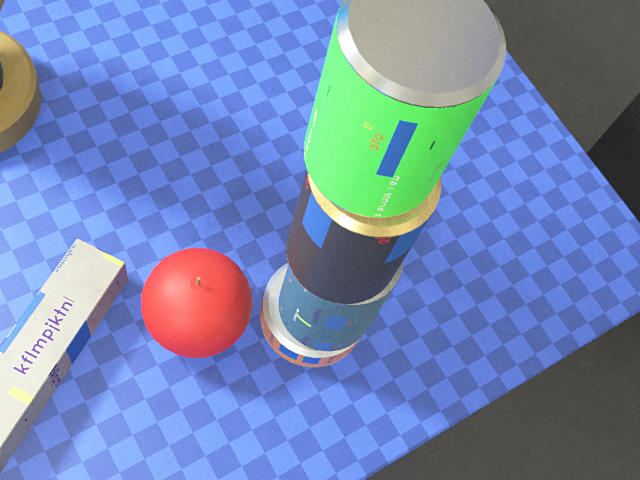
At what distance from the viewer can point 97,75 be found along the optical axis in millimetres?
735

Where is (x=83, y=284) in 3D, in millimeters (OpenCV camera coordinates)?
(-178, 34, 611)

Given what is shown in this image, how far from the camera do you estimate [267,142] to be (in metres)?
0.733

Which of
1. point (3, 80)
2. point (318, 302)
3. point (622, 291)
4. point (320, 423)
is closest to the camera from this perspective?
point (318, 302)

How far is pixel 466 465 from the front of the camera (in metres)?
1.262

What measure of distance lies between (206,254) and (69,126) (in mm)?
203

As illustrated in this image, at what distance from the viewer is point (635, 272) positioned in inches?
28.94

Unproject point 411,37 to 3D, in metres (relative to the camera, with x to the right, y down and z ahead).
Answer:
(0.038, -0.084, 0.338)

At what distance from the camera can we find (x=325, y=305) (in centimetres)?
53.6

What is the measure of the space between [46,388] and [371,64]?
384 mm

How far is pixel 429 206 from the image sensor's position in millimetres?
434

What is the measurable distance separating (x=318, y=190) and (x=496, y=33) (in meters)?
0.128

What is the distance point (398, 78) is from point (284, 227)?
38.1 cm

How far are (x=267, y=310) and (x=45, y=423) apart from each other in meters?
0.184

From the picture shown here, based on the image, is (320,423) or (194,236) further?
(194,236)

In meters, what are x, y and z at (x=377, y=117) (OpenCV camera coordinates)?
(0.024, -0.052, 0.344)

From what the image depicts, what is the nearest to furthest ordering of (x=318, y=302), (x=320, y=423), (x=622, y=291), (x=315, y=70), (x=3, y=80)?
(x=318, y=302), (x=320, y=423), (x=3, y=80), (x=622, y=291), (x=315, y=70)

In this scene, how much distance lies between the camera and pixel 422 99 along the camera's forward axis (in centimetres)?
32.8

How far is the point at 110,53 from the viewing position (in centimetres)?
74.7

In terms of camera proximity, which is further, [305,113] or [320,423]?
[305,113]

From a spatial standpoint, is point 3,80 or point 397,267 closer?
point 397,267

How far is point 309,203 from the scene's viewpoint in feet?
1.449

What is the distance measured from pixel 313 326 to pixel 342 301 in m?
0.071
